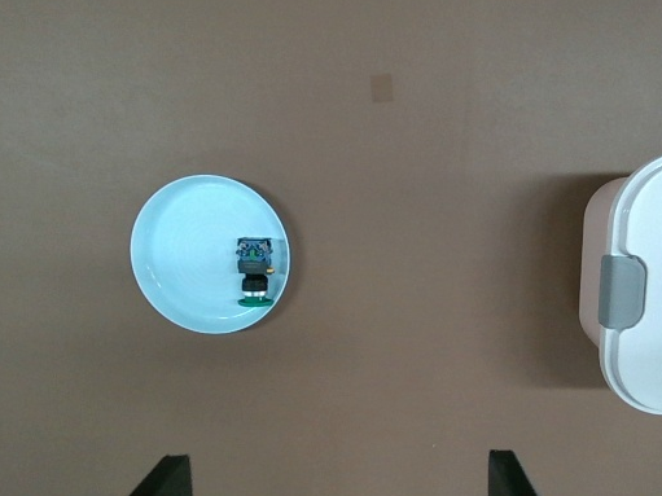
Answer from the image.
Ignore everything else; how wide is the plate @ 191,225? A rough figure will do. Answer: 18cm
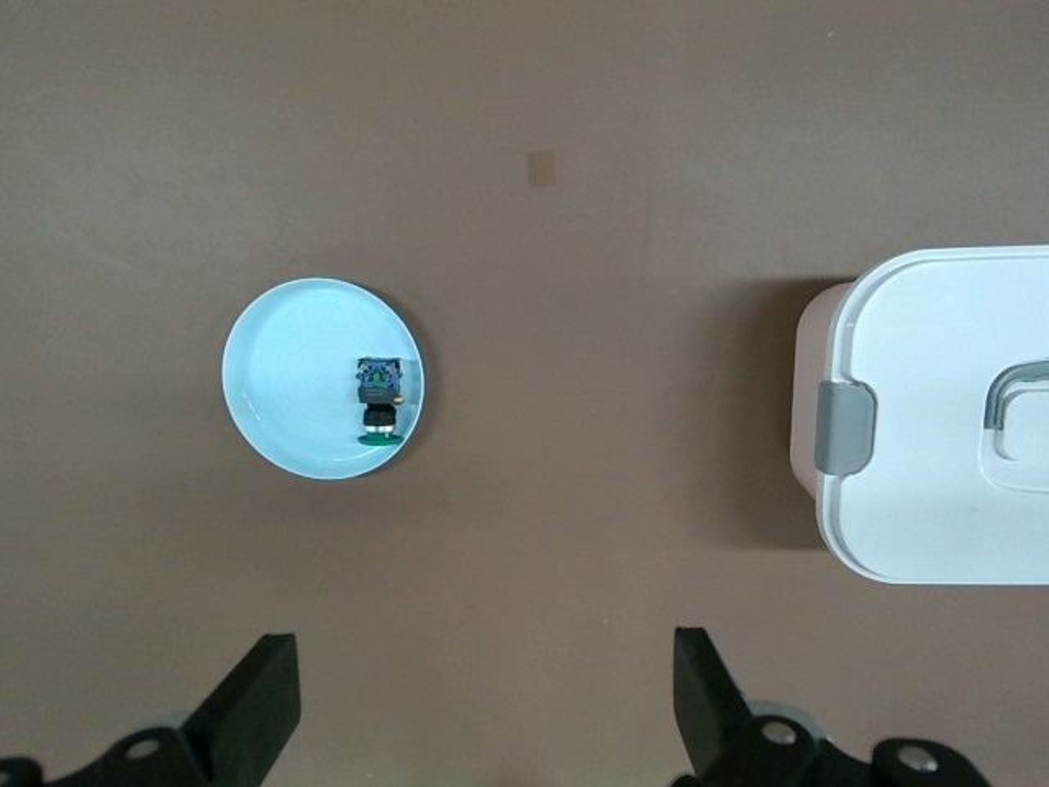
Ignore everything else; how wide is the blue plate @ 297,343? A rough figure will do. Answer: 18cm
